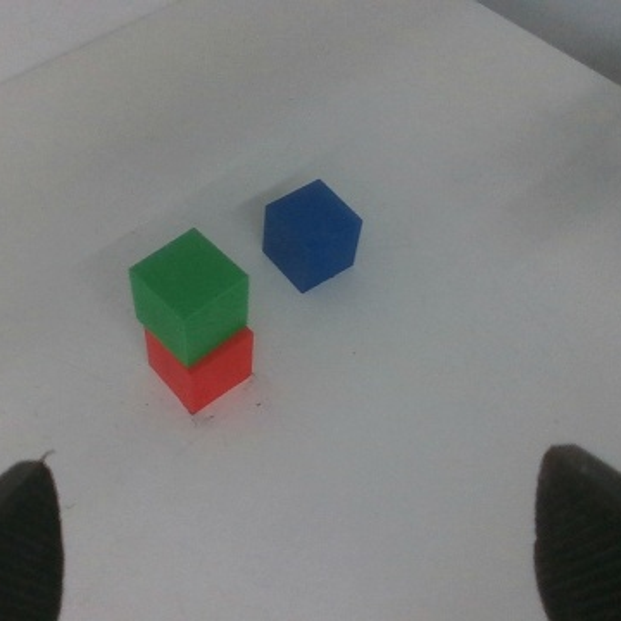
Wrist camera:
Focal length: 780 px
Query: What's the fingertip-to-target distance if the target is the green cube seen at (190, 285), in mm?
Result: 331
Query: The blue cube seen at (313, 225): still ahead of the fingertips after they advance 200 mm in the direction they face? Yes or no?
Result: Yes.
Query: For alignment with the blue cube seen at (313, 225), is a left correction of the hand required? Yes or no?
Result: No.
